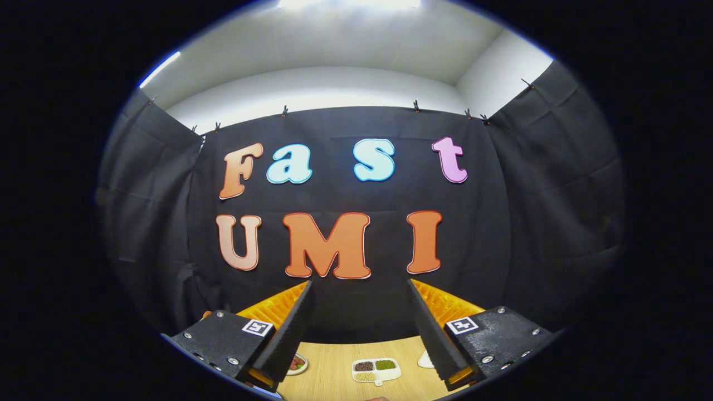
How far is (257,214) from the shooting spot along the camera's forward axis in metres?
0.730

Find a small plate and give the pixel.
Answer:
[297, 365]

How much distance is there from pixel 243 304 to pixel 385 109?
1412 mm

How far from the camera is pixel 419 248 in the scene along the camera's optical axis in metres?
0.712

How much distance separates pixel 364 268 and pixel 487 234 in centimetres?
61.0

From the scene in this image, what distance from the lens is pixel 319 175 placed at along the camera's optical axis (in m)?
0.771

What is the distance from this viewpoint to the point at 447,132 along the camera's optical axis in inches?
33.91

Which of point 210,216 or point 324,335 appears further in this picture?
point 210,216

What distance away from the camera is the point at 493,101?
3.714 ft

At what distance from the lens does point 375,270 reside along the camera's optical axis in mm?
692

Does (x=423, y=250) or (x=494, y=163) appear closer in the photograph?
(x=423, y=250)

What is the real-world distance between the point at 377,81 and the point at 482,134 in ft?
4.142

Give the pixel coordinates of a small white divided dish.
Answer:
(376, 370)

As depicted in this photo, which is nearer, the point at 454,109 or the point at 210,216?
the point at 210,216

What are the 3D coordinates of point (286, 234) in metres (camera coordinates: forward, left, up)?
(0.714, 0.311, -0.126)

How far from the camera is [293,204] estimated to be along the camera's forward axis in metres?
0.743

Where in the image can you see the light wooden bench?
(334, 373)

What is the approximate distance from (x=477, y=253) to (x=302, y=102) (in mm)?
1768

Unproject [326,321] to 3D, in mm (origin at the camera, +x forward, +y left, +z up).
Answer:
(641, 152, -567)

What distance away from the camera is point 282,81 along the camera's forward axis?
1.347 metres
